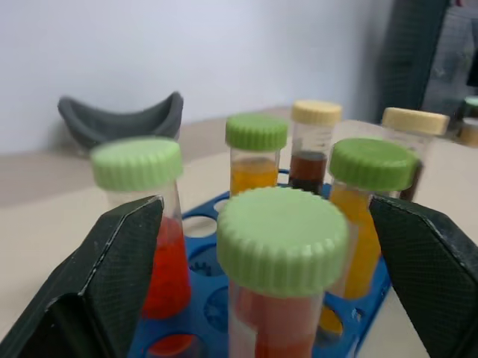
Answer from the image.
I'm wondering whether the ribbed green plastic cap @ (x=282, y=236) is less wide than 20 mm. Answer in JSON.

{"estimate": false}

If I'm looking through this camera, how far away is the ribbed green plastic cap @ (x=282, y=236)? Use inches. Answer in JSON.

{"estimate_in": 2.9}

